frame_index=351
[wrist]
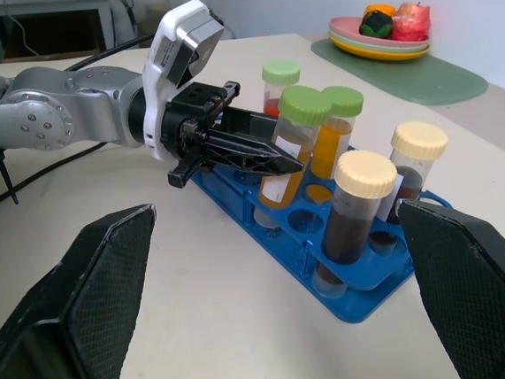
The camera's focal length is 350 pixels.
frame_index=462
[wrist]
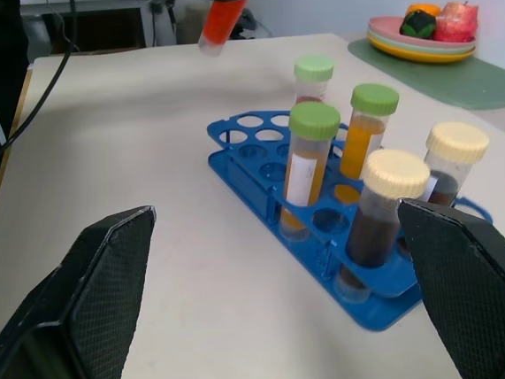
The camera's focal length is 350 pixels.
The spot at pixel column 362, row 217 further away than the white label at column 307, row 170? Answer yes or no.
no
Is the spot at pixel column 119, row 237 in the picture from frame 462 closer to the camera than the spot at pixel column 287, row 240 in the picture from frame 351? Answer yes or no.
yes
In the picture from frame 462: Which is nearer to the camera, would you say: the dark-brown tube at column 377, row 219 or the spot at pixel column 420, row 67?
dark-brown tube at column 377, row 219
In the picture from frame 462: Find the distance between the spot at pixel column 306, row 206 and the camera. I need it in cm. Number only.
27.4
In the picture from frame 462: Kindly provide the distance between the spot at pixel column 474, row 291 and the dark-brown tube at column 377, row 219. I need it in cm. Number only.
14.1
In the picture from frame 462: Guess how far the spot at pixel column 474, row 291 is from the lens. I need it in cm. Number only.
6.9
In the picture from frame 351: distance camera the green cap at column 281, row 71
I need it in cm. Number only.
30.5
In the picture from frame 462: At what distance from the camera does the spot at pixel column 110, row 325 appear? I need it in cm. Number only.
6.8
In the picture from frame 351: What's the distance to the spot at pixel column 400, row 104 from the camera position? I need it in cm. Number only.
54.9
